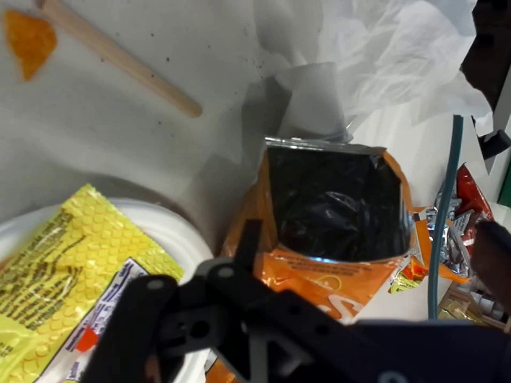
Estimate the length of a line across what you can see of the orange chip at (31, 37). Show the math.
Physical size ≈ 1.6 cm
Opposite edges: (9, 48), (53, 28)
Apparent size = √((53 − 9)² + (48 − 28)²) = 48 px
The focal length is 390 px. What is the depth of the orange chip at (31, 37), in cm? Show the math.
Distance = focal length × physical size ÷ apparent size = 390 × 1.6 ÷ 48 = 13.0 cm
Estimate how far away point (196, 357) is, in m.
0.22
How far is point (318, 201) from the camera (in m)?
0.19
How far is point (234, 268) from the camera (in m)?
0.12
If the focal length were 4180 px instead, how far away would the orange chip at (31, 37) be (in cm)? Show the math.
Distance = focal length × physical size ÷ apparent size = 4180 × 1.6 ÷ 48 = 139.3 cm
